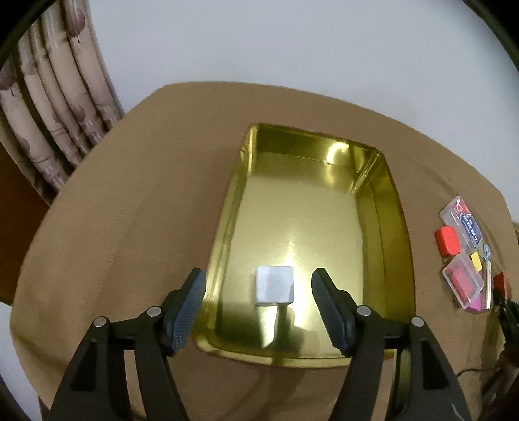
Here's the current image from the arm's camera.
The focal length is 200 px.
In the real world, how wide is the white cube (mm)? Just the number.
27

